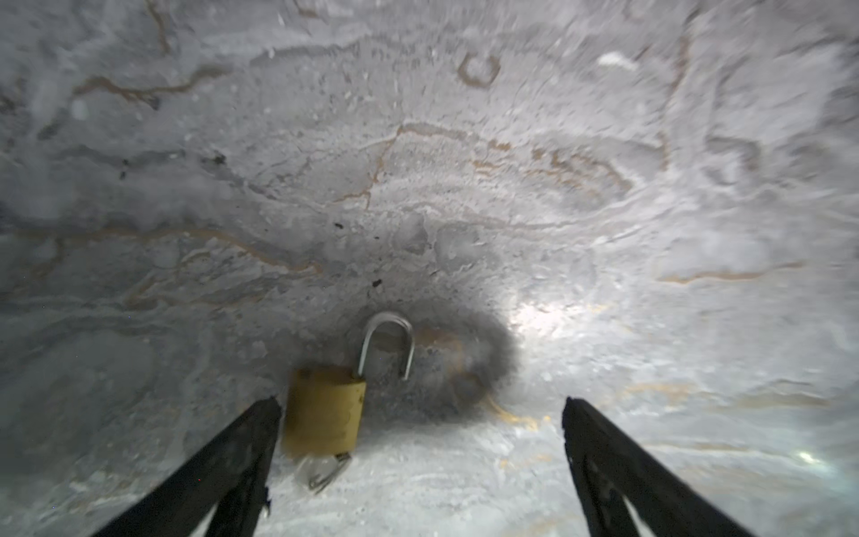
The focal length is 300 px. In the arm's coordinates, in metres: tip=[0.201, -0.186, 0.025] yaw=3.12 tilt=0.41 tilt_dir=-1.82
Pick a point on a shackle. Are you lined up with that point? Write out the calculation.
Shackle: at (383, 317)
Spot straight below the gripper: (414, 392)
Error right in the picture ≈ -0.011 m
Error up in the picture ≈ 0.028 m
Picture right, in the arm's axes = (cos(yaw), sin(yaw)) = (cos(3.12), sin(3.12)) = (-1.000, 0.022)
Picture up, in the arm's axes = (-sin(yaw), cos(yaw)) = (-0.022, -1.000)
Move = error right * picture right + error up * picture up = -0.011 * (-1.000, 0.022) + 0.028 * (-0.022, -1.000) = (0.010, -0.028) m
Target = tip + move = (0.201, -0.186) + (0.010, -0.028) = (0.211, -0.214) m
Length of the move = sqrt(0.010^2 + (-0.028)^2) = 0.030 m
Lined up (within 0.02 m)? 0.030 >= 0.02, so no
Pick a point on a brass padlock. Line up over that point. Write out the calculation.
Brass padlock: at (326, 390)
Spot straight below the gripper: (414, 392)
Error right in the picture ≈ -0.029 m
Error up in the picture ≈ 0.008 m
Picture right, in the arm's axes = (cos(yaw), sin(yaw)) = (cos(3.12), sin(3.12)) = (-1.000, 0.022)
Picture up, in the arm's axes = (-sin(yaw), cos(yaw)) = (-0.022, -1.000)
Move = error right * picture right + error up * picture up = -0.029 * (-1.000, 0.022) + 0.008 * (-0.022, -1.000) = (0.029, -0.009) m
Target = tip + move = (0.201, -0.186) + (0.029, -0.009) = (0.230, -0.195) m
Length of the move = sqrt(0.029^2 + (-0.009)^2) = 0.030 m
Lined up to begin with (within 0.02 m)? 0.030 >= 0.02, so no
